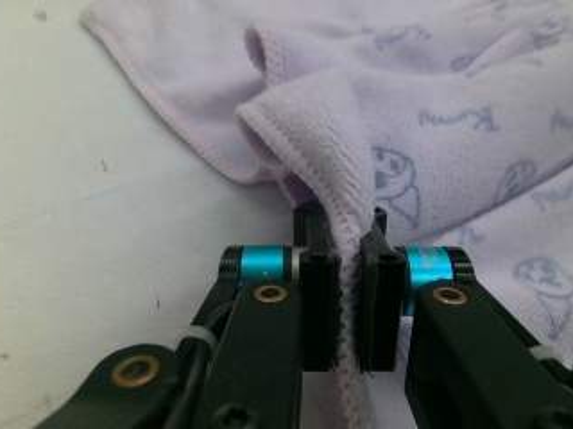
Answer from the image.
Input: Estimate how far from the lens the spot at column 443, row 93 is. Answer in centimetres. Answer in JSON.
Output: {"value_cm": 14.5}
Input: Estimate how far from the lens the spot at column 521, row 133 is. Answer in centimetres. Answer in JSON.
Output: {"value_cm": 13.8}
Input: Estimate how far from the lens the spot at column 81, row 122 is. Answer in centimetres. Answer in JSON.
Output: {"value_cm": 15.0}
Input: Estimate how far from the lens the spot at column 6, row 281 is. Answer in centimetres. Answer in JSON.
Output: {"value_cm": 11.3}
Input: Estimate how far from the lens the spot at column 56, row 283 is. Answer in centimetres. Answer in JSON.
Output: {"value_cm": 11.4}
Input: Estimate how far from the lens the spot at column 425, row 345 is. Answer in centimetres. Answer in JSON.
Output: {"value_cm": 6.9}
